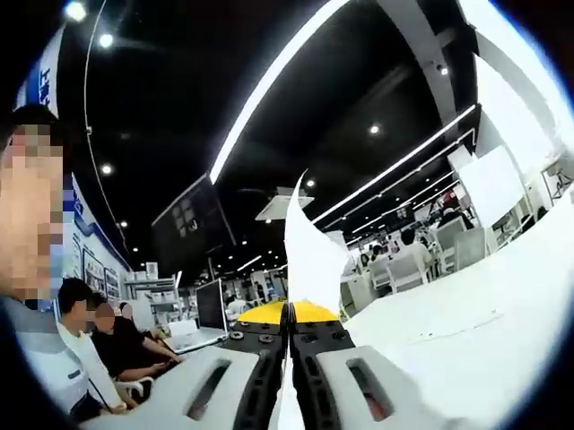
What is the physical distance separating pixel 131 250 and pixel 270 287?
4171mm

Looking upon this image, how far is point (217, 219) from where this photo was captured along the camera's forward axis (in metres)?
0.784

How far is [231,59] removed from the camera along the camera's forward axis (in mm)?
1345

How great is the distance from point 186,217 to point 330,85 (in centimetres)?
219.5

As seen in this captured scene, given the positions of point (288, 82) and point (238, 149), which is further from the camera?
point (238, 149)

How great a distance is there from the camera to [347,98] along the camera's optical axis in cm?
209.7

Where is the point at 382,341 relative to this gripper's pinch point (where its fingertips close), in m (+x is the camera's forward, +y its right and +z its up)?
(0.326, 0.293, -0.342)

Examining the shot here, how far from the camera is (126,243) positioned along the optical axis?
11.347 feet

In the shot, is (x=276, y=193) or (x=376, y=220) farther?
(x=376, y=220)

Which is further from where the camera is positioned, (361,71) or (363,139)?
(363,139)

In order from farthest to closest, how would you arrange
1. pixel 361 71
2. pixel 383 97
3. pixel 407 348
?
pixel 383 97 → pixel 361 71 → pixel 407 348

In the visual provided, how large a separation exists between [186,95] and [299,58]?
4.226 feet

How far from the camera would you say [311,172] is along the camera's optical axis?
3.448 m

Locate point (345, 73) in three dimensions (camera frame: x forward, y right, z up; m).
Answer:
(1.731, 0.711, 1.757)

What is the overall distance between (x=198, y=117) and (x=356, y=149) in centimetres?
261.1

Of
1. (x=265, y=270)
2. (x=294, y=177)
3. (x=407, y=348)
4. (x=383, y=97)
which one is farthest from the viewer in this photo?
(x=265, y=270)

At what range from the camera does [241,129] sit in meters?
1.763

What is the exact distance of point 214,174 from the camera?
2.244m

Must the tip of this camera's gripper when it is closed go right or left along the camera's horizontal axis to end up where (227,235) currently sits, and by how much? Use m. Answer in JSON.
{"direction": "left", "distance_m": 0.265}

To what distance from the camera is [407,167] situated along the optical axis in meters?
4.258

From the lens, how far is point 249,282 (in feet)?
18.023

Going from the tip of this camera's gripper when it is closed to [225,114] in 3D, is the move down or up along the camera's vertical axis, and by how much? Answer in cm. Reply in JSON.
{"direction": "up", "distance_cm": 130.4}

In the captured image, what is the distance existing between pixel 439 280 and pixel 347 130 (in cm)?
259.3

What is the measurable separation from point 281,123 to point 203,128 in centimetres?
102.3

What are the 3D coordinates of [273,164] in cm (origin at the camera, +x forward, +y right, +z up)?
(300.4, -23.3, 87.5)

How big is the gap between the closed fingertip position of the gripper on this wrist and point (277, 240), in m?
5.786

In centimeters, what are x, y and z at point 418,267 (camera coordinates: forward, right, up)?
(179.2, 154.7, -58.6)
